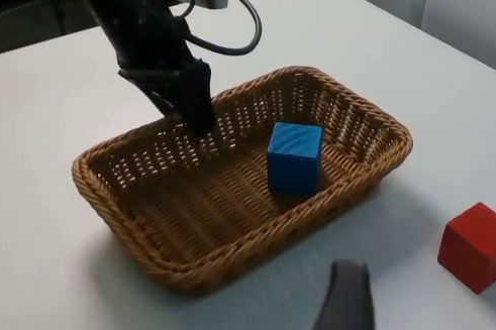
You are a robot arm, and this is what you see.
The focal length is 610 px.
Between the red cube @ (480, 244) and the basket @ (185, 199), the tinier object in reality is the red cube.
Moving the red cube @ (480, 244) over to the basket @ (185, 199) requires a horizontal shift in the frame to the left.
The horizontal direction the red cube @ (480, 244) must move in the image to reach the blue cube @ (295, 143) is left.
The way the red cube @ (480, 244) must go, vertically in the frame, to land at the blue cube @ (295, 143) is up.
Along the image's vertical axis, the blue cube @ (295, 143) is displaced from the basket @ (185, 199) in this direction: up.
